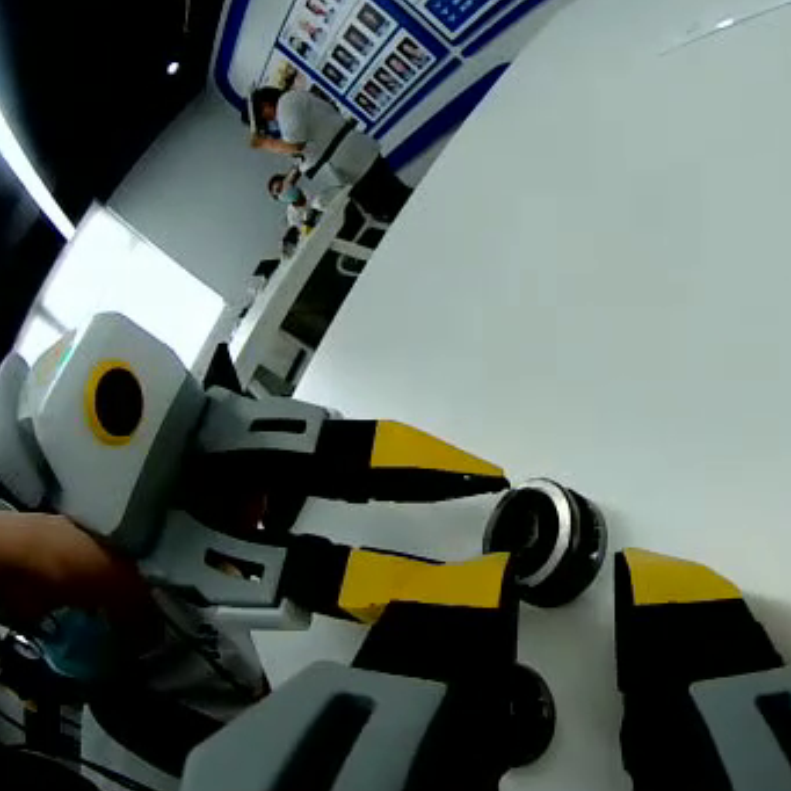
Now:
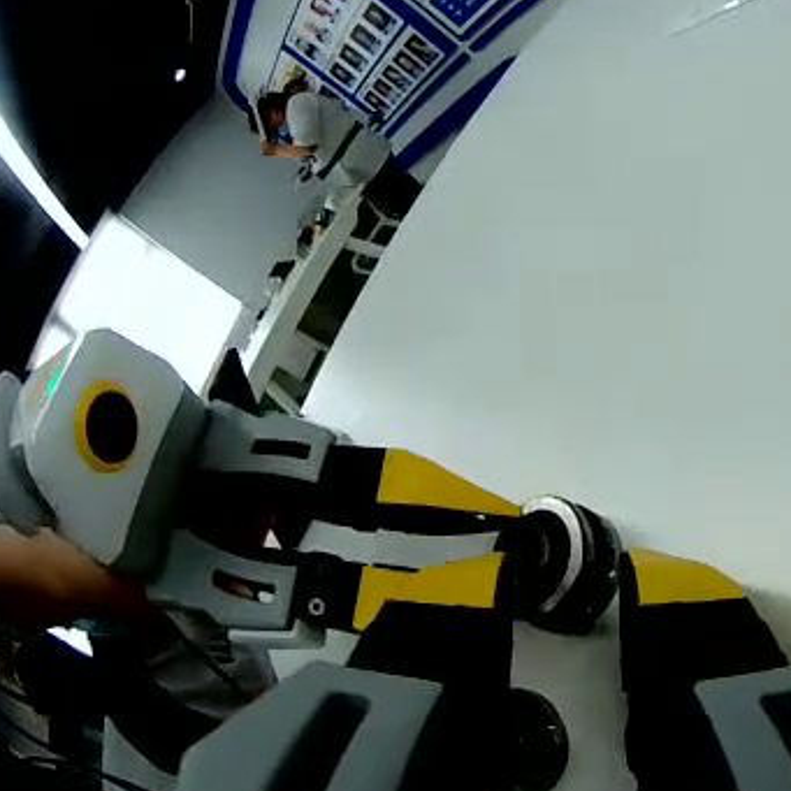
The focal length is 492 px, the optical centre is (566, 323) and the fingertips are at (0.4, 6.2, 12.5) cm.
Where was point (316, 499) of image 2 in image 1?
[312, 472]
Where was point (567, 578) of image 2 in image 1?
[554, 556]
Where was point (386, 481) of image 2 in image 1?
[377, 451]
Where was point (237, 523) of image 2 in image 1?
[232, 503]
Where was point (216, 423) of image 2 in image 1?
[214, 407]
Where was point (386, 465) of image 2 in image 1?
[377, 435]
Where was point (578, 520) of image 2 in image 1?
[567, 502]
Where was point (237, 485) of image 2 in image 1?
[234, 464]
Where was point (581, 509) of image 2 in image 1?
[570, 492]
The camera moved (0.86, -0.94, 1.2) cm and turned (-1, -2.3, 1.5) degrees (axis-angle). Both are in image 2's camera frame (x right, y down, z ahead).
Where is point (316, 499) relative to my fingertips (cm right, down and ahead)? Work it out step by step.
In image 1: (312, 472)
Lens distortion: too large to triangulate
Estimated depth: about 14.2 cm
Right of the camera: about -8.3 cm
Down from the camera: about 5.9 cm
Offset = (right, down, depth) - fingertips = (-8.3, 5.9, 14.2) - (0.4, 6.2, 12.5) = (-8.7, -0.3, 1.7) cm
Between the fingers? no
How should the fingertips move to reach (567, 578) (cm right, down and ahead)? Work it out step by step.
In image 1: (554, 556)
Lens distortion: too large to triangulate
Estimated depth: about 12.4 cm
Right of the camera: about 0.0 cm
Down from the camera: about 7.1 cm
Offset = (right, down, depth) - fingertips = (0.0, 7.1, 12.4) - (0.4, 6.2, 12.5) = (-0.4, 0.9, -0.1) cm
Between the fingers? yes
